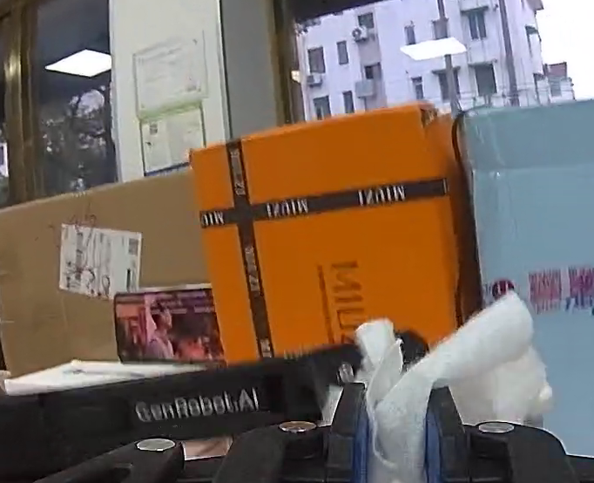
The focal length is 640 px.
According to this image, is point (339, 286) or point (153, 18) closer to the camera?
point (339, 286)

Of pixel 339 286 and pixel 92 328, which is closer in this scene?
pixel 339 286

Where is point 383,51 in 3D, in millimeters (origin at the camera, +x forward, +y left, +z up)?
(3888, -517, 1172)

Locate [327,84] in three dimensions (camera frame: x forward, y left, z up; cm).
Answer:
(401.0, -17.6, 98.5)

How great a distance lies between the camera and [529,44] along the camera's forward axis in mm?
3552

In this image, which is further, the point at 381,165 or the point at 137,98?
the point at 137,98

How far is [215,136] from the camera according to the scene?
2146 mm

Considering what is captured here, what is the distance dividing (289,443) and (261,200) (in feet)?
1.446

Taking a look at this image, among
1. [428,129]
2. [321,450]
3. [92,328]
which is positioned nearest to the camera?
[321,450]

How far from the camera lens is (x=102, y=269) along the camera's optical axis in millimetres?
721

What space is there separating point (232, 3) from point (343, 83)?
1.857 meters

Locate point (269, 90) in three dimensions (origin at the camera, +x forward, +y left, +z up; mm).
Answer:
(2405, 110, 564)

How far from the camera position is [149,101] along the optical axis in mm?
2267

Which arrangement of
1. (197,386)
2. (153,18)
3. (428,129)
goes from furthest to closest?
(153,18) > (428,129) > (197,386)

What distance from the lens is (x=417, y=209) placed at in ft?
1.561

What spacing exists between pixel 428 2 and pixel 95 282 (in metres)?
3.543

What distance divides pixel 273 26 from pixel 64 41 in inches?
75.49

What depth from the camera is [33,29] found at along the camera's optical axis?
129.27 inches

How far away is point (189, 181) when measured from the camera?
0.660 metres

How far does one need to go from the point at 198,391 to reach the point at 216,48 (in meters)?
2.095

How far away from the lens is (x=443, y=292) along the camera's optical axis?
476 millimetres

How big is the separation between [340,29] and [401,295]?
3748 mm

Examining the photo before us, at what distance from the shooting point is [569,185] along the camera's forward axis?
0.451 m
